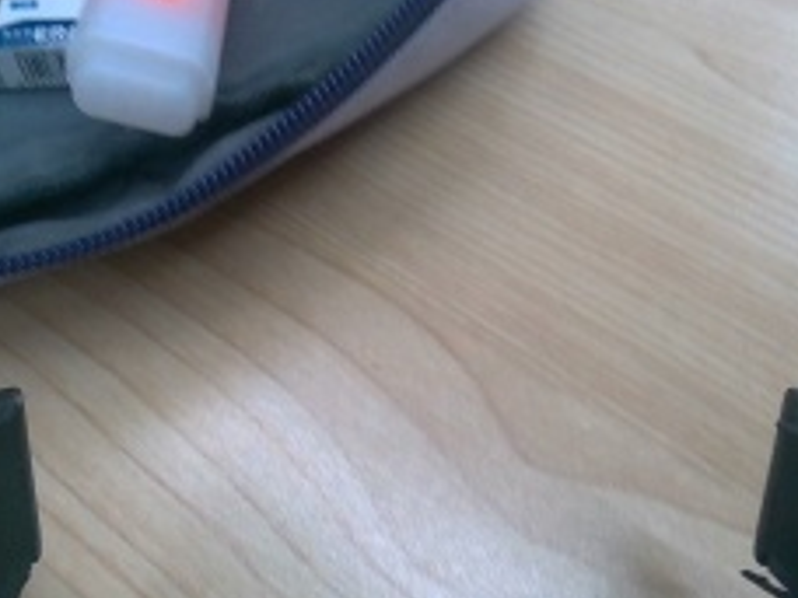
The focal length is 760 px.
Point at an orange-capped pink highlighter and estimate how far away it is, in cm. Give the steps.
Pixel: (152, 29)
Opposite edges: (78, 24), (217, 46)
Span in the image = √((217 - 78)² + (46 - 24)²) = 141 px
Physical span ≈ 2.3 cm
Distance from the camera = focal length × physical span / span in the image = 760 × 2.3 / 141 = 12.4 cm
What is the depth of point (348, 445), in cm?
12.4
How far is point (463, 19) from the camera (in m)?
0.145
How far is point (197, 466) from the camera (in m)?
0.123
